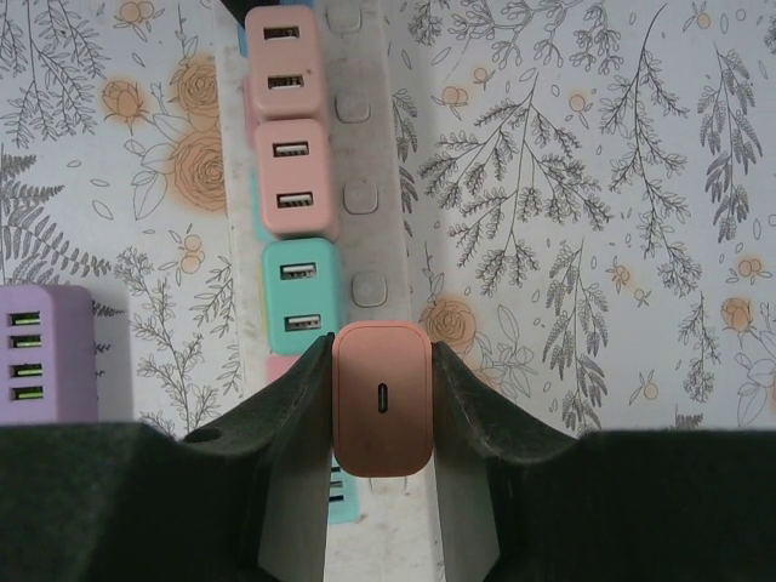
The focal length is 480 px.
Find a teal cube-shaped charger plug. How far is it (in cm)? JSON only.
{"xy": [300, 267], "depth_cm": 16.6}
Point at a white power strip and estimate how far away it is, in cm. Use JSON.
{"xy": [392, 545], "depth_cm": 20.9}
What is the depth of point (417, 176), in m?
0.248
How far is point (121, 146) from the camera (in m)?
0.235
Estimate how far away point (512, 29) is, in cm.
25.6
